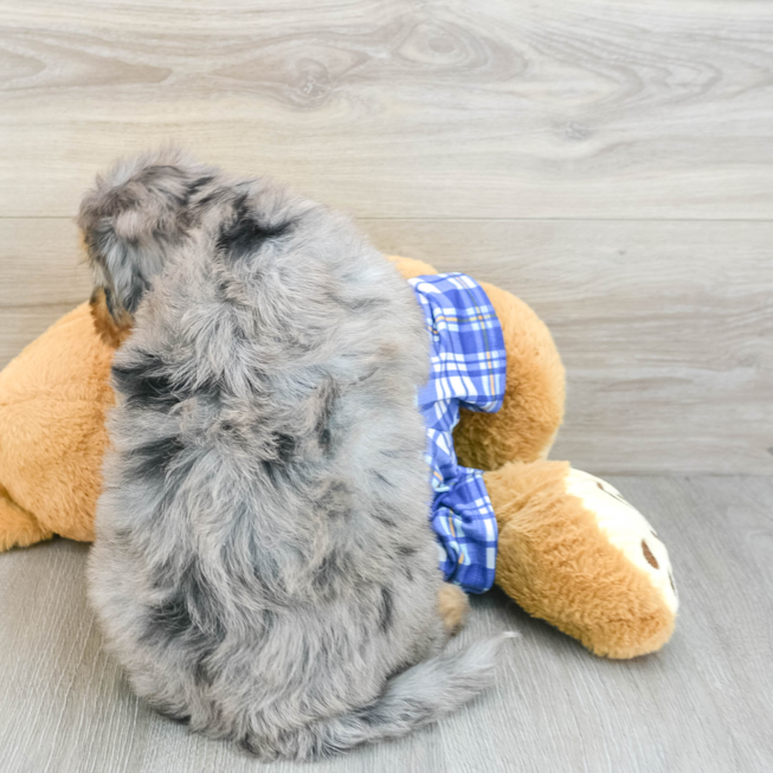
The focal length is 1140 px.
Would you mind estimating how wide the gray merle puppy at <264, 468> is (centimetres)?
About 16.1 cm, judging by the image.
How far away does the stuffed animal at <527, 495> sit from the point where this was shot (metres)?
Roughly 0.666 m from the viewpoint.
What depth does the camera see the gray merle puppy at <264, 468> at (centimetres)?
Roughly 54.3 cm.
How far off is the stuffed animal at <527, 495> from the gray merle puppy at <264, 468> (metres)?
Estimated: 0.198 m.
